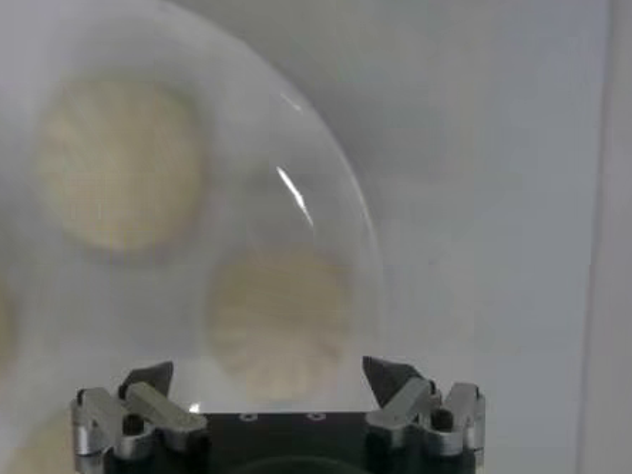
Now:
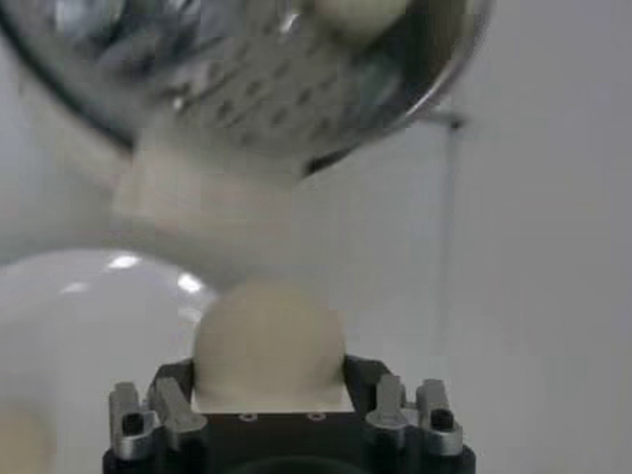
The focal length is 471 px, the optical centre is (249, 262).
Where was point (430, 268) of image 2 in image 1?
[587, 96]
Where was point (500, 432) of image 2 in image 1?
out of view
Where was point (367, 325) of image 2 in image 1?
[501, 172]
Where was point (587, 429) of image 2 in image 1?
out of view
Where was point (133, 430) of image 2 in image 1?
on the gripper
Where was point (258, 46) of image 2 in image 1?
out of view
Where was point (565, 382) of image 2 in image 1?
out of view
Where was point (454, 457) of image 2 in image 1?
on the gripper
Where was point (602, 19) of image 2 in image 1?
out of view
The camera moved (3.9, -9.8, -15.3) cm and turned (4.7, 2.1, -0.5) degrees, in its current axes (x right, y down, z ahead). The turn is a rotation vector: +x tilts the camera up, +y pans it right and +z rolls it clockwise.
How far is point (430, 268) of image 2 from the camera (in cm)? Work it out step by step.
In image 1: (587, 96)
Lens distortion: small
Corrected for the turn = (587, 96) rotated by (-4.7, -2.1, 0.5) degrees = (555, 145)
Shift in x = 555 - 430 = 125 px
Pixels from centre = 555 - 249 = 306 px
Depth = (focal length * move right - pixels from centre * move ahead) / shift = (471 * 3.9 - 306 * (-15.3)) / 125 = (1836.9 - (-4681.8)) / 125 = 6518.7 / 125 = 52.1 cm
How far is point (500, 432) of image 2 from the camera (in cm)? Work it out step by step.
In image 1: out of view, so can't triangulate
Depth ~ 53.6 cm
